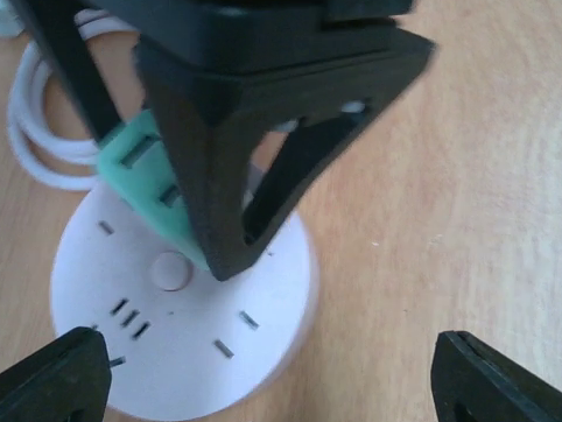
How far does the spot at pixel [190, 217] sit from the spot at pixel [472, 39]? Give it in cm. They're about 15.9 centimetres apart.
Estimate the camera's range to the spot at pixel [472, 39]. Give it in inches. About 7.8 inches from the camera.
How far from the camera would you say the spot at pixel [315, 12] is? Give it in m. About 0.067 metres.
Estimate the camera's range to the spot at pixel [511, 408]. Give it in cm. That's 6.7 centimetres.
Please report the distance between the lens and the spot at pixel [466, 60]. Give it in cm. 19.6 centimetres from the camera.
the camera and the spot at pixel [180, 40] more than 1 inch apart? Yes.
